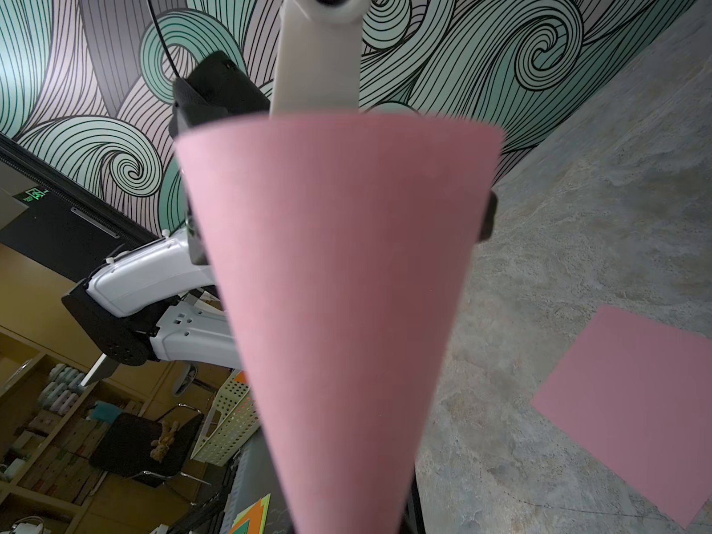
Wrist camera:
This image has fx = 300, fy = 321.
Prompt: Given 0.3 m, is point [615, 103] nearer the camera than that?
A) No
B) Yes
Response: A

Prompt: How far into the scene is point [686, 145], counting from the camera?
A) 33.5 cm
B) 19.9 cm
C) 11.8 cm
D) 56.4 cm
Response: A

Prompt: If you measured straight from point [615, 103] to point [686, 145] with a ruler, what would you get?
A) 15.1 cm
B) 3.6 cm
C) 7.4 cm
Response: A

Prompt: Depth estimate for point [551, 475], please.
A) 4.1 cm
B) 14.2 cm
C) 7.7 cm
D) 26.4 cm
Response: D

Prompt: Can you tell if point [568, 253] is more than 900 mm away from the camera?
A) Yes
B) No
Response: B

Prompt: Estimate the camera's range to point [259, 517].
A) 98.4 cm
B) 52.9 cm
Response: B

